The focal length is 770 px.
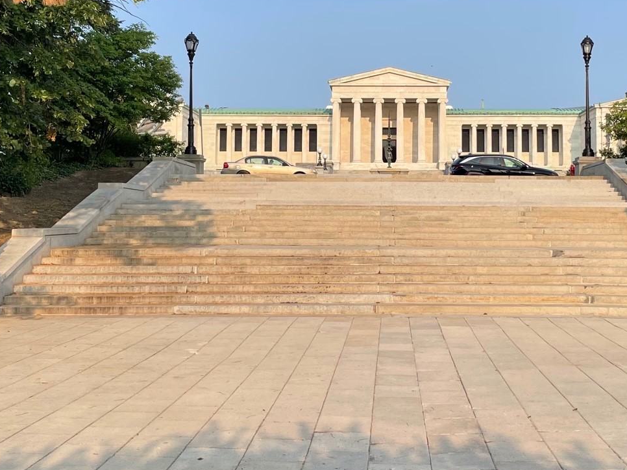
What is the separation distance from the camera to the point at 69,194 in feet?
71.9

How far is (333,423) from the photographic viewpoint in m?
6.17

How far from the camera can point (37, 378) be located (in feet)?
26.2

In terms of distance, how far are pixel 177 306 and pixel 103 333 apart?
2059mm

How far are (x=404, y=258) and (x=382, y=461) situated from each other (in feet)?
30.4

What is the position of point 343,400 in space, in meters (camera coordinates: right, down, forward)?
(0.28, 1.42, 6.89)

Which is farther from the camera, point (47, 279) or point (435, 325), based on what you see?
point (47, 279)

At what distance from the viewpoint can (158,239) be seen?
15991 millimetres

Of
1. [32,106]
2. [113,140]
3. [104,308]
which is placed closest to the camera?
[104,308]

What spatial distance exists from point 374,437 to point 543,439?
123cm

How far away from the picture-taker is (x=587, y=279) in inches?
520

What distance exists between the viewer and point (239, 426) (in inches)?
242

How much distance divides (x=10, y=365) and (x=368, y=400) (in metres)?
4.08

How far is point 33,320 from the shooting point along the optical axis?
487 inches

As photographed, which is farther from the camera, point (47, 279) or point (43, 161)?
point (43, 161)

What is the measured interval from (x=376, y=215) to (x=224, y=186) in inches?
229

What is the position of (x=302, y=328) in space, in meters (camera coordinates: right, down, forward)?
(-0.13, 1.27, 10.93)

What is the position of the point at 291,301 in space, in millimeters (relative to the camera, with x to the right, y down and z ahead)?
(-328, 1054, 12744)

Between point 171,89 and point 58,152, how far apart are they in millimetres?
5711

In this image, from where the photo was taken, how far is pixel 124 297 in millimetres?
13151

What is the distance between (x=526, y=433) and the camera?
19.0 feet

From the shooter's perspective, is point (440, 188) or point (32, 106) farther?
point (440, 188)

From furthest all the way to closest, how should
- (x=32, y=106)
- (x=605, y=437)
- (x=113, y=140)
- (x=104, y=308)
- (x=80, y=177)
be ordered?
(x=113, y=140), (x=80, y=177), (x=32, y=106), (x=104, y=308), (x=605, y=437)
